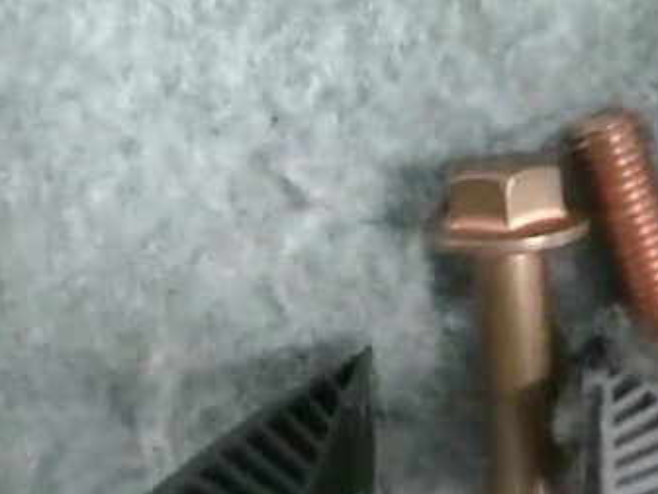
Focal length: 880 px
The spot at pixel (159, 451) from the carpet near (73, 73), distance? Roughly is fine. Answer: 2 inches
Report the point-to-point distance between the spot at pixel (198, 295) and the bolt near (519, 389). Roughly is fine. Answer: 2 inches
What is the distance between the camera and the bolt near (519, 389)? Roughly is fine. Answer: 4 inches
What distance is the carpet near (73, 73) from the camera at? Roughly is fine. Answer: 5 inches
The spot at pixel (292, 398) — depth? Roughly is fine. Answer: 4 inches
